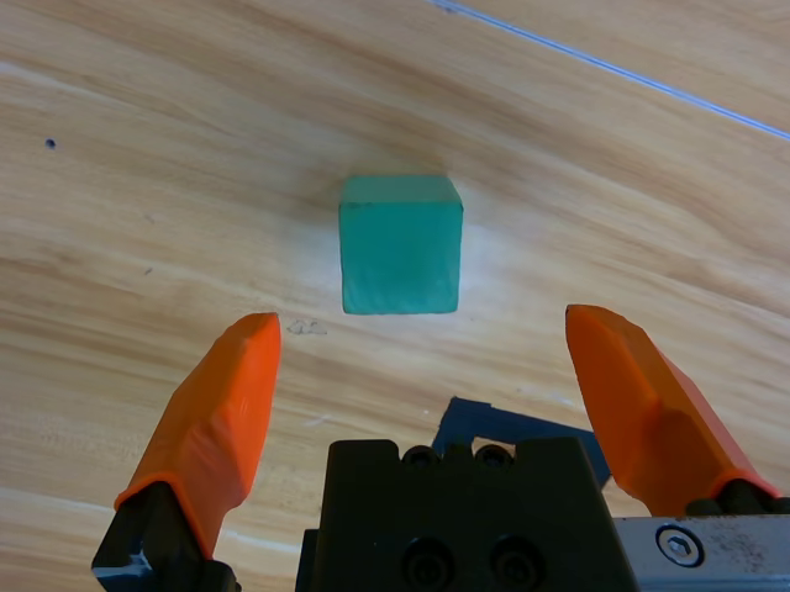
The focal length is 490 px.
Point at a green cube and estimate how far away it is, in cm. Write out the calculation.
Pixel: (401, 222)
Opposite edges: (341, 244), (459, 244)
Apparent span = 459 - 341 = 118 px
Actual span: about 3.9 cm
Distance from the camera = focal length * actual span / apparent span = 490 * 3.9 / 118 = 16.2 cm
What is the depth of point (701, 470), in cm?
8.7
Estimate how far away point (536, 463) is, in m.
0.077
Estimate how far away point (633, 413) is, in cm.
10.2
